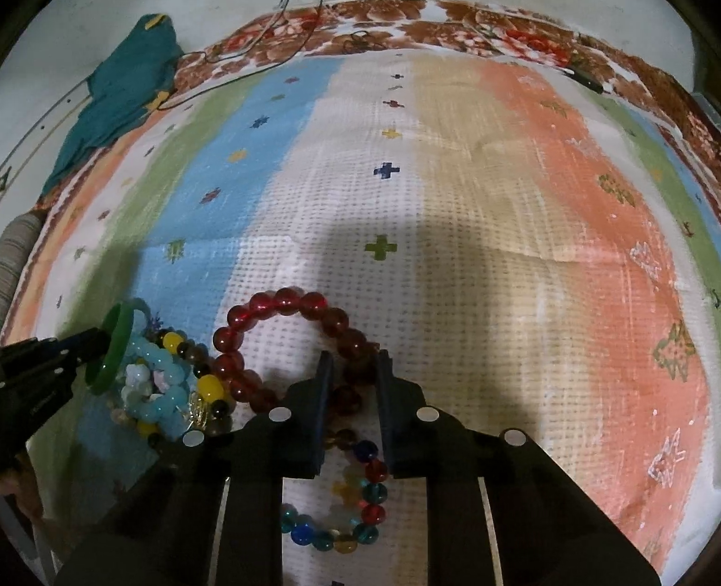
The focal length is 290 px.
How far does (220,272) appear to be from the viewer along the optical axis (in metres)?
0.155

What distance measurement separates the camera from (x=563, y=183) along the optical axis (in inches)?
6.15

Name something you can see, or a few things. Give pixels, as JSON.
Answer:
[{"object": "dark red glass-bead bracelet", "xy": [286, 344]}]

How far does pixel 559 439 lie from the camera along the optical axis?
0.089 metres

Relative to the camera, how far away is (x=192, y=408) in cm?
11.7

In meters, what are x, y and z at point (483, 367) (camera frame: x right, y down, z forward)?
(0.052, 0.032, 0.111)

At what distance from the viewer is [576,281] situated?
0.121m

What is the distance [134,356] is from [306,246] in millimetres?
128

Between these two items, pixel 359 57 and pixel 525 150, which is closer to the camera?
pixel 525 150

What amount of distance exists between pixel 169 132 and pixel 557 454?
0.522 m

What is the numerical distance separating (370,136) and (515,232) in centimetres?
13.3

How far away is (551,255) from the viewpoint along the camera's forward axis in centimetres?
13.0

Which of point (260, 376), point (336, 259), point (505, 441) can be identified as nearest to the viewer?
point (505, 441)

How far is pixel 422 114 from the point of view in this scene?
0.703 feet

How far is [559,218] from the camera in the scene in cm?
14.1

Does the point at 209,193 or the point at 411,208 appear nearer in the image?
the point at 411,208

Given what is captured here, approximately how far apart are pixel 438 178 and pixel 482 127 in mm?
94

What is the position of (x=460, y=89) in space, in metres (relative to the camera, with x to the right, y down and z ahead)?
(0.111, -0.225, 0.241)
